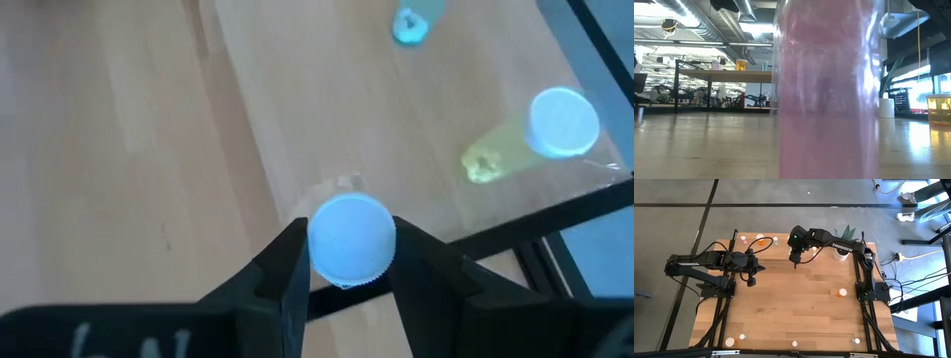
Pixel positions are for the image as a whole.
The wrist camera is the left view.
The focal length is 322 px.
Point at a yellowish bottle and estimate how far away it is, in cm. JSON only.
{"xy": [536, 139], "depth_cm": 11.9}
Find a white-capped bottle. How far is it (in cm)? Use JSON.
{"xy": [351, 237], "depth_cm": 9.2}
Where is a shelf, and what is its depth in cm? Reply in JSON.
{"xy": [327, 109], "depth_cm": 18.3}
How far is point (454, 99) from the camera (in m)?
0.186
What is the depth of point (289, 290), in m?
0.062
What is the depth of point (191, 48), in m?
0.355
